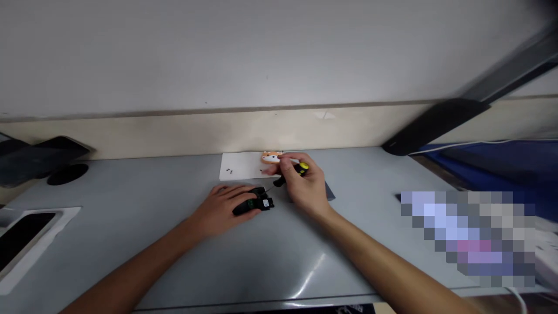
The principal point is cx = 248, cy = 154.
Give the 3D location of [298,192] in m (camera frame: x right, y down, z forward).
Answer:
(0.078, 0.079, 0.211)

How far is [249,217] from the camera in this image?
27.2cm

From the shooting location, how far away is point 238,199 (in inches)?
10.69

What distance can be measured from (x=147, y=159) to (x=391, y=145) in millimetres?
746

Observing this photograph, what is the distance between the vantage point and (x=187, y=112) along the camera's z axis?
1.021ft

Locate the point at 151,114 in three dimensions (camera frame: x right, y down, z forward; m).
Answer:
(-0.224, -0.122, 0.318)

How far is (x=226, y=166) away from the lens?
0.396m

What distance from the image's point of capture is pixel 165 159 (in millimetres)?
416

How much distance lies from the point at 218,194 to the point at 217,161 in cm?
15.3

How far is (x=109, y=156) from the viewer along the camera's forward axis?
41.6 centimetres

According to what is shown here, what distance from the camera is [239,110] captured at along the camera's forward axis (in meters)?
0.308

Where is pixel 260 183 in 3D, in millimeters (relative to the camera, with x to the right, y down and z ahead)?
(32, 99, 354)

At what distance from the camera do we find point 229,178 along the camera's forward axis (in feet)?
1.201

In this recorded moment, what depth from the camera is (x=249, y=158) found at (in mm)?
415
